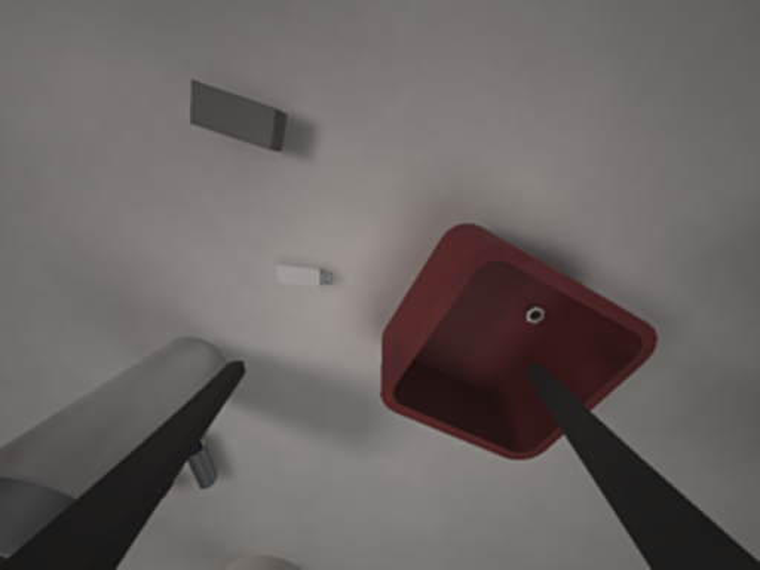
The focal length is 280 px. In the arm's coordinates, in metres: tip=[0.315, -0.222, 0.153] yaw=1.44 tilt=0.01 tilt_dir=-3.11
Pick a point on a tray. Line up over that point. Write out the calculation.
Tray: pixel (500, 343)
Spot straight below the gripper: (385, 286)
Error right in the image ≈ 0.076 m
Error up in the image ≈ -0.038 m
Image right, in the arm's axes = (cos(yaw), sin(yaw)) = (cos(1.44), sin(1.44)) = (0.130, 0.991)
Image up, in the arm's axes = (-sin(yaw), cos(yaw)) = (-0.991, 0.130)
Move = error right · image right + error up · image up = 0.076 · (0.130, 0.991) + (-0.038) · (-0.991, 0.130) = (0.048, 0.070) m
Goal = tip + move = (0.315, -0.222) + (0.048, 0.070) = (0.363, -0.152) m
Length of the move = √(0.048² + 0.070²) = 0.085 m
Lined up before moving (within 0.02 m)? 0.085 ≥ 0.02, so no
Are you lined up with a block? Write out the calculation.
Block: pixel (236, 116)
Spot straight below the gripper: (385, 286)
Error right in the image ≈ -0.067 m
Error up in the image ≈ 0.088 m
Image right, in the arm's axes = (cos(yaw), sin(yaw)) = (cos(1.44), sin(1.44)) = (0.130, 0.991)
Image up, in the arm's axes = (-sin(yaw), cos(yaw)) = (-0.991, 0.130)
Move = error right · image right + error up · image up = -0.067 · (0.130, 0.991) + 0.088 · (-0.991, 0.130) = (-0.096, -0.055) m
Goal = tip + move = (0.315, -0.222) + (-0.096, -0.055) = (0.219, -0.277) m
Length of the move = √((-0.096)² + (-0.055)²) = 0.111 m
Lined up (within 0.02 m)? 0.111 ≥ 0.02, so no
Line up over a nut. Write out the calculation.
Nut: pixel (536, 316)
Spot straight below the gripper: (385, 286)
Error right in the image ≈ 0.093 m
Error up in the image ≈ -0.017 m
Image right, in the arm's axes = (cos(yaw), sin(yaw)) = (cos(1.44), sin(1.44)) = (0.130, 0.991)
Image up, in the arm's axes = (-sin(yaw), cos(yaw)) = (-0.991, 0.130)
Move = error right · image right + error up · image up = 0.093 · (0.130, 0.991) + (-0.017) · (-0.991, 0.130) = (0.029, 0.090) m
Goal = tip + move = (0.315, -0.222) + (0.029, 0.090) = (0.344, -0.132) m
Length of the move = √(0.029² + 0.090²) = 0.095 m
Lined up before moving (within 0.02 m)? 0.095 ≥ 0.02, so no
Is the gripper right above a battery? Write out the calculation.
Battery: pixel (202, 466)
Spot straight below the gripper: (385, 286)
Error right in the image ≈ -0.144 m
Error up in the image ≈ -0.152 m
Image right, in the arm's axes = (cos(yaw), sin(yaw)) = (cos(1.44), sin(1.44)) = (0.130, 0.991)
Image up, in the arm's axes = (-sin(yaw), cos(yaw)) = (-0.991, 0.130)
Move = error right · image right + error up · image up = -0.144 · (0.130, 0.991) + (-0.152) · (-0.991, 0.130) = (0.132, -0.162) m
Goal = tip + move = (0.315, -0.222) + (0.132, -0.162) = (0.447, -0.384) m
Length of the move = √(0.132² + (-0.162)²) = 0.209 m
Lined up (within 0.02 m)? 0.209 ≥ 0.02, so no
